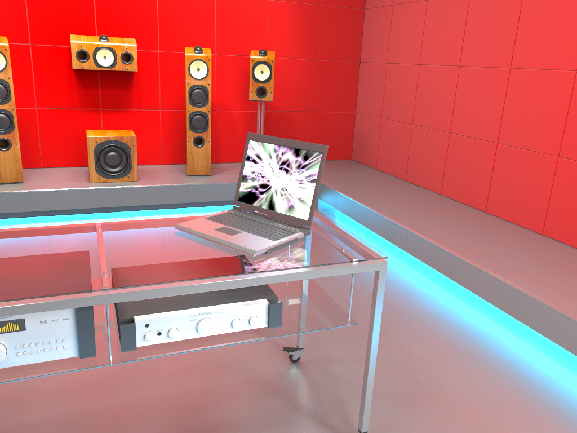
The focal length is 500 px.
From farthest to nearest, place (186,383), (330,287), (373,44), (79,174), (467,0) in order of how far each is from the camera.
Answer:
(373,44), (79,174), (467,0), (330,287), (186,383)

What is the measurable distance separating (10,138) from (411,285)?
2.99m

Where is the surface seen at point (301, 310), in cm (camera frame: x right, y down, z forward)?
(4, 29, 156)

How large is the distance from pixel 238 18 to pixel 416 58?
163 cm

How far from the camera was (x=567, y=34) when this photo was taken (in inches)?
115

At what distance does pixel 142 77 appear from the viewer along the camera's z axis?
4.35 meters

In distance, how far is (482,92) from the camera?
3.56m

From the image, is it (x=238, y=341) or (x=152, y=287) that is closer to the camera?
(x=152, y=287)

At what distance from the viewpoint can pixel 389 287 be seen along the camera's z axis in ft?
9.51

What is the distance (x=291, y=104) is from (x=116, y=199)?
2.00m

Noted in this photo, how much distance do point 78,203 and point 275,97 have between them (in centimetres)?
212

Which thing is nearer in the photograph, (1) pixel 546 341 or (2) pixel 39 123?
(1) pixel 546 341

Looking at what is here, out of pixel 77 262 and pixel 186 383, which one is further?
pixel 186 383

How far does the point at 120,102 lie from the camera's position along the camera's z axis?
4.34 metres

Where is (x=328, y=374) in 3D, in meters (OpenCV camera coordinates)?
(0.16, 0.65, 2.06)

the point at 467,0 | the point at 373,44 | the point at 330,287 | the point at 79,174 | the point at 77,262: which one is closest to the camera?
the point at 77,262

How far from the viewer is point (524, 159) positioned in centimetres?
326

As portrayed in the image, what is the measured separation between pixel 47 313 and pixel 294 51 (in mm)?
4082

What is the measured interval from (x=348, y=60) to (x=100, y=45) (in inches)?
92.9

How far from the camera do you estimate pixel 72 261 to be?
1315mm

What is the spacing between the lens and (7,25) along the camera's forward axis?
3.87 metres

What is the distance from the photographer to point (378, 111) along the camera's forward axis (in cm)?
482

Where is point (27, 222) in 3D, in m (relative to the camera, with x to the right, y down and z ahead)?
(-1.92, 0.04, 3.67)
